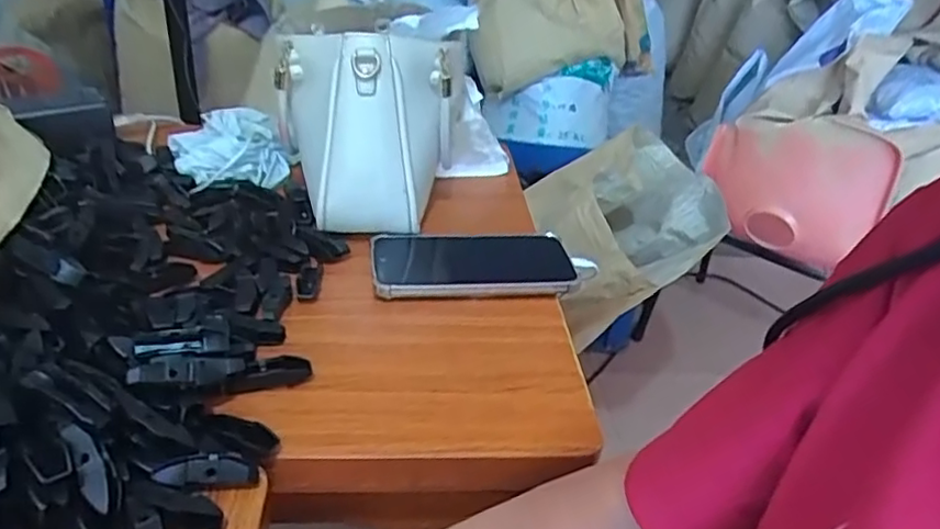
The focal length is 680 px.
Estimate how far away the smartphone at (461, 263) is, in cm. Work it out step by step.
Opposite edges: (371, 266), (575, 267)
Real size across the line of sight: about 17.4 cm
Size in the image = sqrt((575 - 371)^2 + (267 - 266)^2) = 204 px
Depth = focal length * real size / size in the image = 680 * 17.4 / 204 = 58.0 cm
